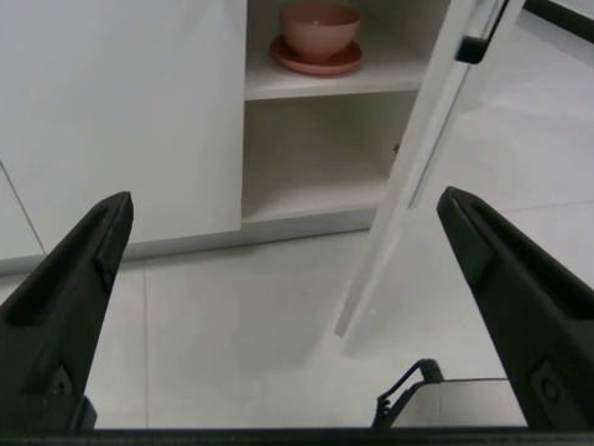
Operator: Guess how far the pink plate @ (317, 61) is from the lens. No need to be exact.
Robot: 26in
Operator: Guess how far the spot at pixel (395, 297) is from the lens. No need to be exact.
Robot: 35in
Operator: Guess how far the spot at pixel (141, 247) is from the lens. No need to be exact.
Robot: 33in
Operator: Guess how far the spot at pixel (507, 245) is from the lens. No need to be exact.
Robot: 4in
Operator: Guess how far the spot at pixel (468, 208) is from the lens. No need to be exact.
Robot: 5in
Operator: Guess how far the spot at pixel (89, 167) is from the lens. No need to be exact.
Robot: 25in
